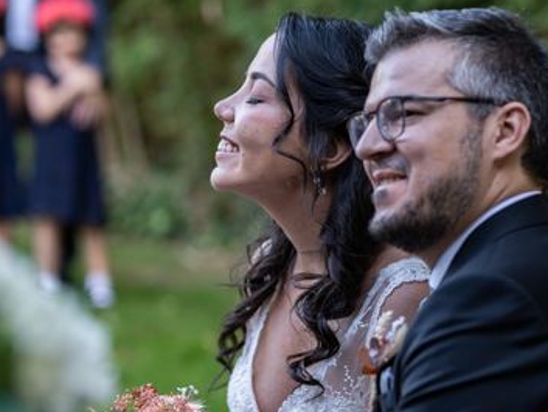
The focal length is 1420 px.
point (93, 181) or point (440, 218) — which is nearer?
point (440, 218)

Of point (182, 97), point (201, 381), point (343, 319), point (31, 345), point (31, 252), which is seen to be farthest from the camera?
point (182, 97)

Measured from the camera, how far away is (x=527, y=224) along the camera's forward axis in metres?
1.77

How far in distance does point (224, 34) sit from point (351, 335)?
8.26m

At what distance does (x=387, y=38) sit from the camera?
1943 mm

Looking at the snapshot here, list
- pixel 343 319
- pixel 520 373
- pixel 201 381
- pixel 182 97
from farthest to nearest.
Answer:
pixel 182 97, pixel 201 381, pixel 343 319, pixel 520 373

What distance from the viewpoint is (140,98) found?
12.1 m

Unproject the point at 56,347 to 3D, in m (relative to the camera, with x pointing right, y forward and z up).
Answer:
(-0.17, 1.11, -0.11)

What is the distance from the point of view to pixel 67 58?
22.2 feet

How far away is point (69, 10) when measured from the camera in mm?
6671

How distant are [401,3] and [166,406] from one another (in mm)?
5834

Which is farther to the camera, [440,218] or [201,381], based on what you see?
[201,381]

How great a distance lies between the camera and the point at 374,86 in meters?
1.92

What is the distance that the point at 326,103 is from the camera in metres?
2.48

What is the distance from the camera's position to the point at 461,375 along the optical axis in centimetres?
162

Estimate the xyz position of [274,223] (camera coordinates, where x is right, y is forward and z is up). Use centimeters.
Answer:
(0, 275, -3)

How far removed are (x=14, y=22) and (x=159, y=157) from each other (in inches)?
209

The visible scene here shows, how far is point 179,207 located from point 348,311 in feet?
27.0

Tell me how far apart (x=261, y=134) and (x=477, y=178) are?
734 mm

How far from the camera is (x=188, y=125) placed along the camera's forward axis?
36.3ft

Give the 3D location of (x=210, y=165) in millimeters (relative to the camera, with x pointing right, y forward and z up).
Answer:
(-480, 10739, 304)

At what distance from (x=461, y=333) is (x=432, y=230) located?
0.23 metres

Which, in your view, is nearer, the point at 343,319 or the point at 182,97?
the point at 343,319
